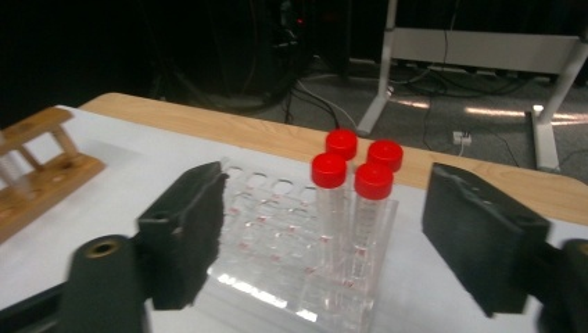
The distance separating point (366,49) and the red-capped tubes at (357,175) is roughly 2.11 meters.
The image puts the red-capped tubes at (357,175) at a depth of 0.16 meters.
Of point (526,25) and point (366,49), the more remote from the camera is point (366,49).
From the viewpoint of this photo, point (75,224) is 0.32 meters away.
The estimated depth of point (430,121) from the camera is 1.50 meters.
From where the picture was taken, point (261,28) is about 1.44 meters away.
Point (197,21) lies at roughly 1.39 meters from the camera.
